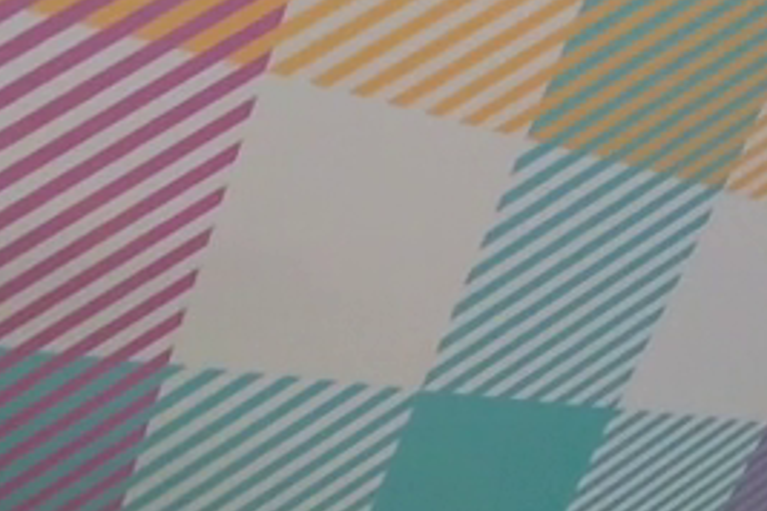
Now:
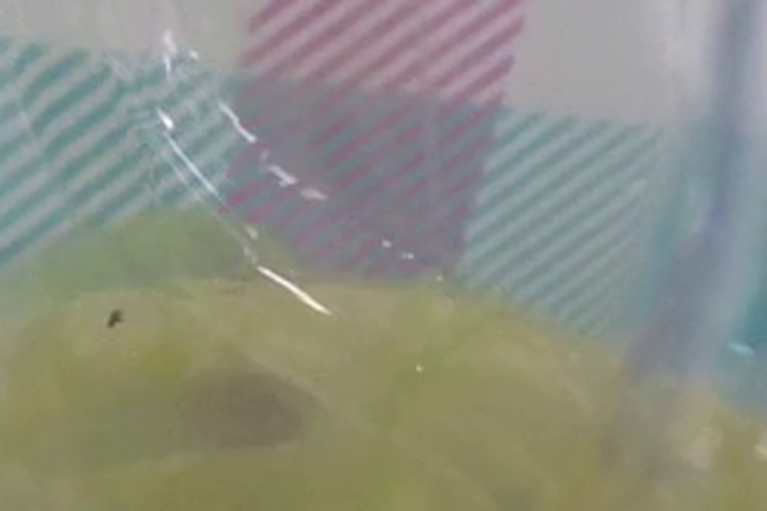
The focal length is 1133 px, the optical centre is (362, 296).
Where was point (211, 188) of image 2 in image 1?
out of view
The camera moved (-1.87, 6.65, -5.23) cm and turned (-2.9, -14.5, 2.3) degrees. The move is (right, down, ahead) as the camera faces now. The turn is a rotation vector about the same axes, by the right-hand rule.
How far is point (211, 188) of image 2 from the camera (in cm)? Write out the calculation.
Match in image 1: out of view, so can't triangulate
Depth by eye ~ 36.5 cm
